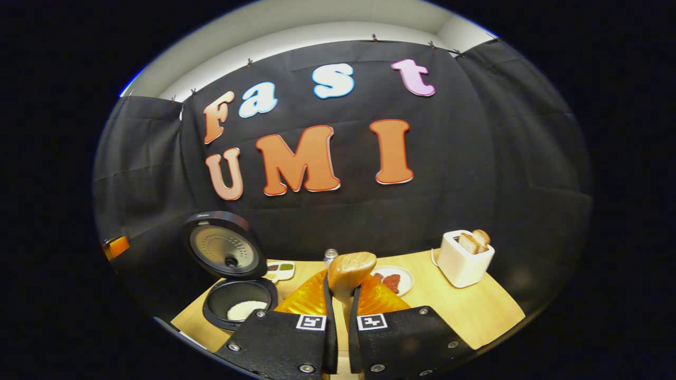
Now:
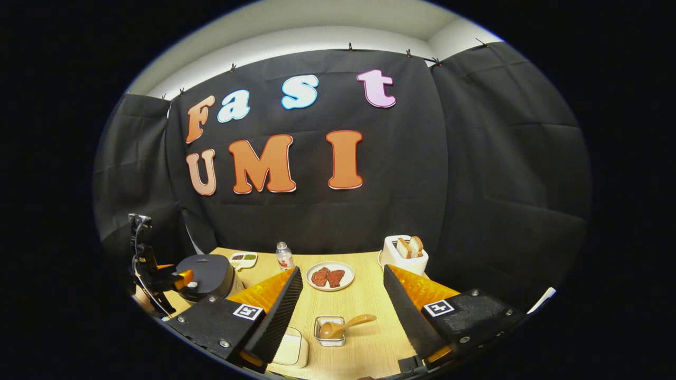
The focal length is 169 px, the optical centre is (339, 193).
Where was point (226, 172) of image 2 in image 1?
[254, 172]
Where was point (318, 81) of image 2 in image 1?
[352, 69]
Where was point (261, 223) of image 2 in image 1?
[298, 227]
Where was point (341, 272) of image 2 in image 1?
[397, 277]
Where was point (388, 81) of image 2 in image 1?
[423, 70]
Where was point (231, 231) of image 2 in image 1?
[263, 238]
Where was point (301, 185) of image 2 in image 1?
[345, 182]
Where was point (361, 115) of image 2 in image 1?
[403, 104]
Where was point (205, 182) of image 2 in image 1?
[229, 186]
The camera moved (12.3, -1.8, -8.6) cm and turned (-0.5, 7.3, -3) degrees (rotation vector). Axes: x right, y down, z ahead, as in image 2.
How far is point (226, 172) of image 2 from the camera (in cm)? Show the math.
In image 1: (254, 172)
Lens distortion: too large to triangulate
Estimated depth ≈ 77.6 cm
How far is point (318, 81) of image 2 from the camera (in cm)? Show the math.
In image 1: (352, 69)
Lens distortion: too large to triangulate
Estimated depth ≈ 67.8 cm
